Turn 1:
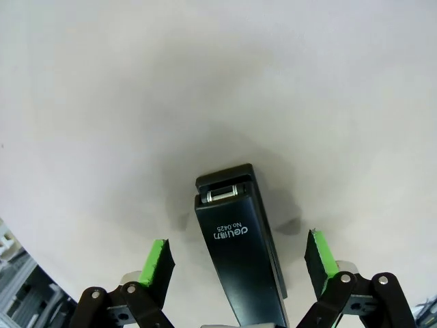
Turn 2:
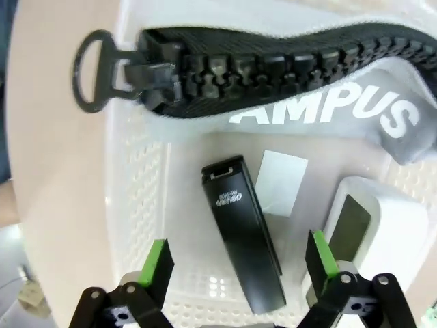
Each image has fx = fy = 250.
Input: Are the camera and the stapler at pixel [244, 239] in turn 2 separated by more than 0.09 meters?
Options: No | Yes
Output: Yes
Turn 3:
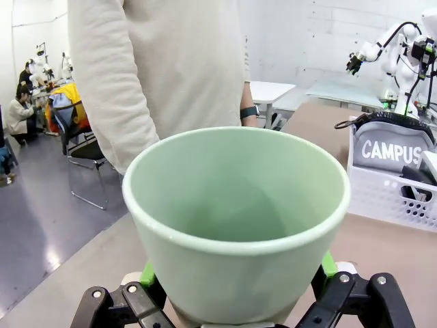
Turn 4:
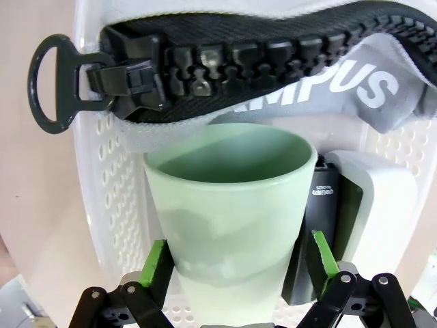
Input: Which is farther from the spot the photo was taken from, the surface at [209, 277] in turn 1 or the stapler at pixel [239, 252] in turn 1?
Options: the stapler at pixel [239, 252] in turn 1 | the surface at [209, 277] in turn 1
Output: the surface at [209, 277] in turn 1
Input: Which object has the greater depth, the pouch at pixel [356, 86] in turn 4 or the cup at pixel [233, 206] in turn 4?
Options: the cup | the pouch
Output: the pouch
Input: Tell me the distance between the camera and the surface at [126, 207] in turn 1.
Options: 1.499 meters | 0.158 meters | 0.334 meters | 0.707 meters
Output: 0.158 meters
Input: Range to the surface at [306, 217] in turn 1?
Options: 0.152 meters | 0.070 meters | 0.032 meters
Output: 0.152 meters
